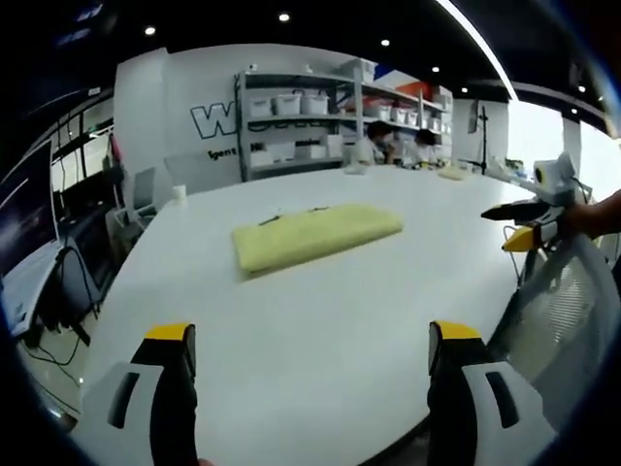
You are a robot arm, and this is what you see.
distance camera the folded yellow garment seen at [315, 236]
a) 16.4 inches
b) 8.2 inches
a)
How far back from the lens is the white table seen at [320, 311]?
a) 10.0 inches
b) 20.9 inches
a)
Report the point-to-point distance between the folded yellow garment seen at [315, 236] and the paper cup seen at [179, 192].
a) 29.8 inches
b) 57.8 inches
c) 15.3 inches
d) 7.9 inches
a)
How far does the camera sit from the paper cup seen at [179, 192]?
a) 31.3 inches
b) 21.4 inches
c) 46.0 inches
a)
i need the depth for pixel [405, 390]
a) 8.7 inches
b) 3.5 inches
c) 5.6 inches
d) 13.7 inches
c)
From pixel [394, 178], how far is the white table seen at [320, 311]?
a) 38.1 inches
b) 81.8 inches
a)
